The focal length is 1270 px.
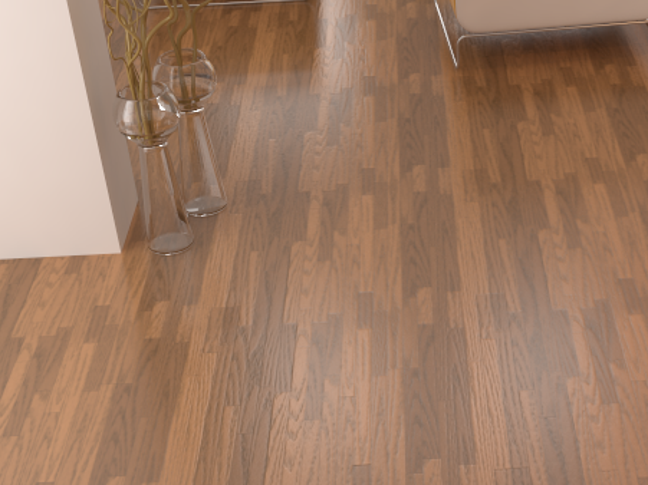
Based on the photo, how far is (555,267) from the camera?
3.93m

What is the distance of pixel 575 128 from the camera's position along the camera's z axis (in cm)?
473

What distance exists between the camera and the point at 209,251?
419 centimetres

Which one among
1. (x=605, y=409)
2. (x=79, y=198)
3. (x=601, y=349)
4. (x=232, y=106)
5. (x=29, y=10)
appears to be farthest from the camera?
(x=232, y=106)

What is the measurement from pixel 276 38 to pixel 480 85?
104 centimetres

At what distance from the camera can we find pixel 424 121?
4.88 meters

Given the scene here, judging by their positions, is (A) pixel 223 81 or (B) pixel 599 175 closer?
(B) pixel 599 175

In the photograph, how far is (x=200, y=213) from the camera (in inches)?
173

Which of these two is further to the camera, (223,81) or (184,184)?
(223,81)

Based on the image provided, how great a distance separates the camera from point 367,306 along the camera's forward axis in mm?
3837

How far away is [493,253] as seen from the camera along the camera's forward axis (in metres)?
4.03

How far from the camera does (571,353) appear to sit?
354 centimetres

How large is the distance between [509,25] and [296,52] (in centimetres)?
95

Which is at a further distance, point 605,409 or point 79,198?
point 79,198

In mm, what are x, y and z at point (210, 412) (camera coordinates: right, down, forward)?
(-304, 460, 3468)

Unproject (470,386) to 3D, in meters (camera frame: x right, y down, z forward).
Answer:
(0.40, 0.39, 3.45)

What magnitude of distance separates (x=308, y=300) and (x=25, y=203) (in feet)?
3.17

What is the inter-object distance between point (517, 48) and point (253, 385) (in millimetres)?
2440

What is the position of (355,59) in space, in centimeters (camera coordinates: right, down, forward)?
(14, -77, 543)

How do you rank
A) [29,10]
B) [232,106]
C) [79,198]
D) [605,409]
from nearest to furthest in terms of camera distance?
[605,409] < [29,10] < [79,198] < [232,106]

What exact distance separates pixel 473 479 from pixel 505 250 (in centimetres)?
109

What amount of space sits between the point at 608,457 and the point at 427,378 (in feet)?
1.92

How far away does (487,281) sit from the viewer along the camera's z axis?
389 centimetres
